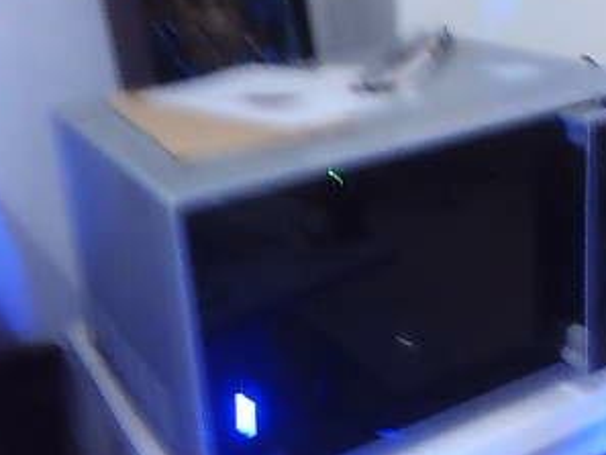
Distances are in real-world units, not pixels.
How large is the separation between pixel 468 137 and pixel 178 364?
0.888ft

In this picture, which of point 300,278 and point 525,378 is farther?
point 525,378

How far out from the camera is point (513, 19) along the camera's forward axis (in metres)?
1.201

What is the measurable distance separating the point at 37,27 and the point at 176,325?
615mm

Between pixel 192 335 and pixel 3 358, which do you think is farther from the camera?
pixel 3 358

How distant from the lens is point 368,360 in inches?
28.09

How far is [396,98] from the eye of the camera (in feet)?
2.590

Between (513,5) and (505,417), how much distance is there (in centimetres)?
62.0

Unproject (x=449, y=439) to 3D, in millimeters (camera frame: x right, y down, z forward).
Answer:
(121, 174, 764)

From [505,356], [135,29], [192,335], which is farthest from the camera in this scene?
[135,29]

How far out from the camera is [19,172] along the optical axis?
117.2 cm

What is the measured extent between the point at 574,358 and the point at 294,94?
343 mm

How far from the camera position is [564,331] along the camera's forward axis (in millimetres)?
811

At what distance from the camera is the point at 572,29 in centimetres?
125.5

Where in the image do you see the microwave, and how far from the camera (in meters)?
(360, 260), 0.683 meters

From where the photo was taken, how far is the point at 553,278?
792 millimetres

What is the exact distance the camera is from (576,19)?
4.103 ft

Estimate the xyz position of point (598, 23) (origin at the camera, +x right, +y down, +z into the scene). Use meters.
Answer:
(0.419, -0.289, 1.274)
